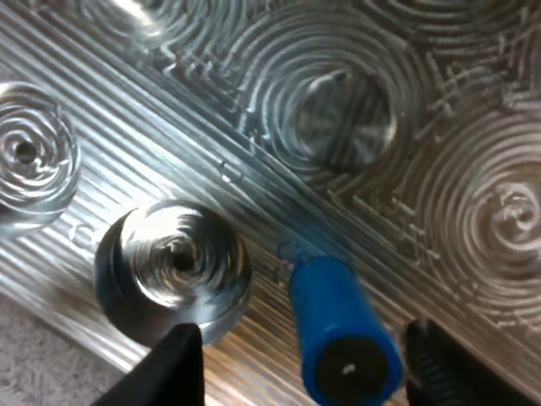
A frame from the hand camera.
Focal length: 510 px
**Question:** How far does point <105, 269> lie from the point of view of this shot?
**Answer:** Estimated at 13.7 cm.

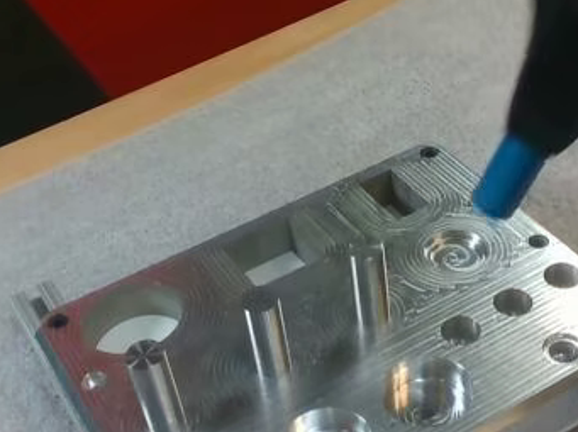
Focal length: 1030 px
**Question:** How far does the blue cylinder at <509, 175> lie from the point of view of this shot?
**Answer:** Estimated at 32.2 cm.

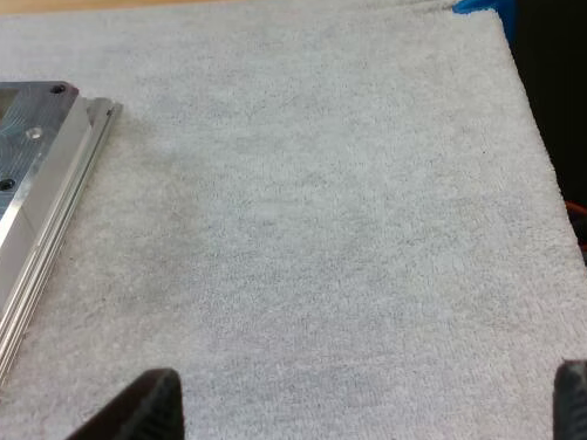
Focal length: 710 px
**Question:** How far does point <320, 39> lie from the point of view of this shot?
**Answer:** Estimated at 62.1 cm.

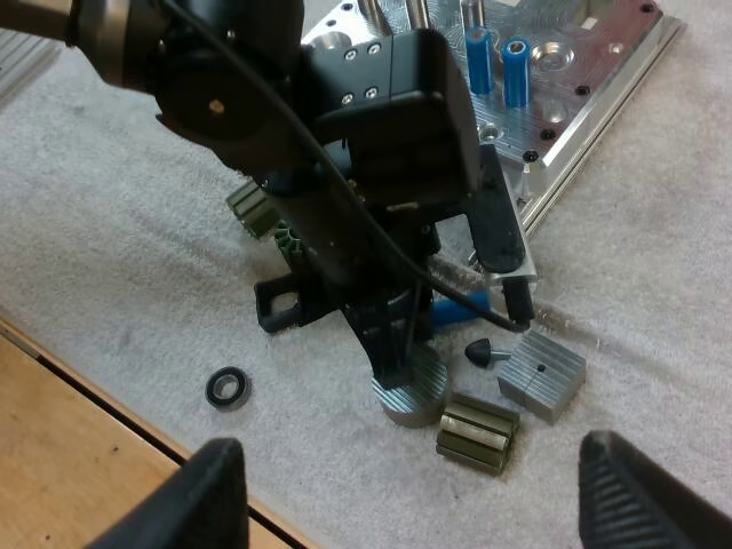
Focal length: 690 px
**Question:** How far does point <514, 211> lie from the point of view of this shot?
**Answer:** Estimated at 37.6 cm.

